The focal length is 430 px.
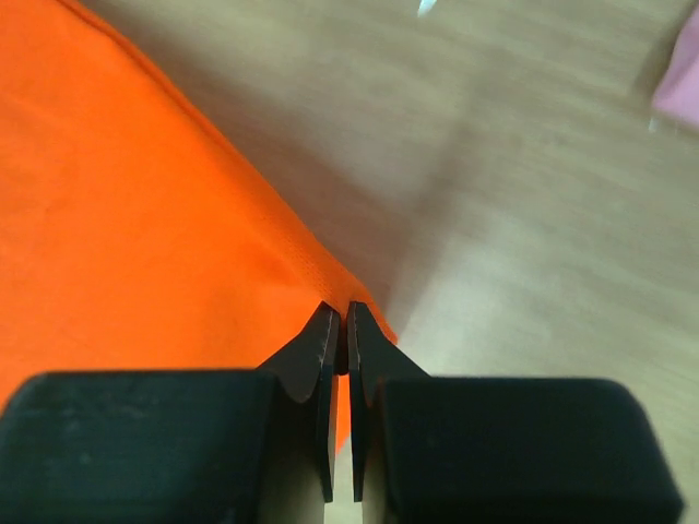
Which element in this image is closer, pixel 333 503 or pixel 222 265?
pixel 222 265

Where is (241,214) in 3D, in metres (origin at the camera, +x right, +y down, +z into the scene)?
(-0.048, -0.021, 0.189)

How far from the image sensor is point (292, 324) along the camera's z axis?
0.205m

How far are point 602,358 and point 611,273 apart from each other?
4.4 cm

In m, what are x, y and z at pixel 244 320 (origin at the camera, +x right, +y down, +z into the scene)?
(-0.053, 0.029, 0.213)

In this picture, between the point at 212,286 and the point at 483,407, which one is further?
the point at 212,286

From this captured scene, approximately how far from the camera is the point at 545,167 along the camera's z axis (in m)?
0.200

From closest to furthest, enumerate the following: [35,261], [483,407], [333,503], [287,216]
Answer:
[483,407] < [287,216] < [35,261] < [333,503]

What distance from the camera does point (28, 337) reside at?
0.229m

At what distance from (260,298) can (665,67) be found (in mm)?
208

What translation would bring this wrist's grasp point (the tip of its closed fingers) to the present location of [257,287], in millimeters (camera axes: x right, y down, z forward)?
(-42, -5, 56)

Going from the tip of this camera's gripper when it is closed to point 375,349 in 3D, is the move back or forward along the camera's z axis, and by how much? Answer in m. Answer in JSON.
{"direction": "back", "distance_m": 0.050}

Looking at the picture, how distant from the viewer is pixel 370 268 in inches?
8.85

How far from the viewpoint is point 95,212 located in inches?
8.23

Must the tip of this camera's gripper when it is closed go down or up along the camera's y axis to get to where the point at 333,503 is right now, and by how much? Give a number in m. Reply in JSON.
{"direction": "down", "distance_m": 0.131}

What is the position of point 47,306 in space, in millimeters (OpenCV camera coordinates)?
(-160, 24, 224)

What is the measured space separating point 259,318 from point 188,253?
4.7 centimetres

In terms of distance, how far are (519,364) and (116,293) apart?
0.694ft

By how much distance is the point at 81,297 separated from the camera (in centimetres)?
22.0

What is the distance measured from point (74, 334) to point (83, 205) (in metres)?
0.070

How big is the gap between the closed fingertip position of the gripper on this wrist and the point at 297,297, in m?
0.055

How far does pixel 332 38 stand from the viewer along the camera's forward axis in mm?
204

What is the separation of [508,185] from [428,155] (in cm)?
4.1

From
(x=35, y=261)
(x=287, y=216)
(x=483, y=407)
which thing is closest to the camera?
(x=483, y=407)

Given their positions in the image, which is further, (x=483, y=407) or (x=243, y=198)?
(x=243, y=198)

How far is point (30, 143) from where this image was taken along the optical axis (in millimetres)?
204

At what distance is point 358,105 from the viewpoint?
20.8 cm
